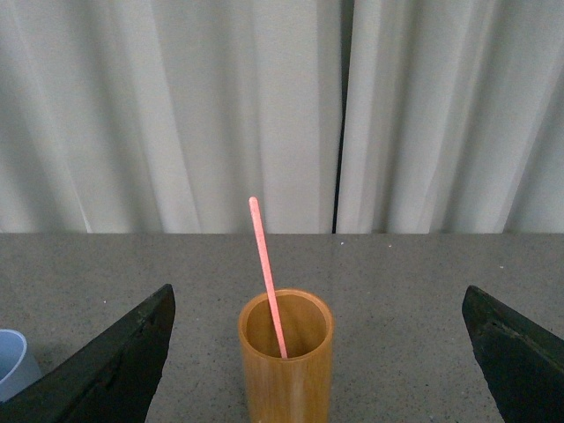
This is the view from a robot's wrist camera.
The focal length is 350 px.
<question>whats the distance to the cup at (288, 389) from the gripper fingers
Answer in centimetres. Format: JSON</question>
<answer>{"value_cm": 20.5}</answer>
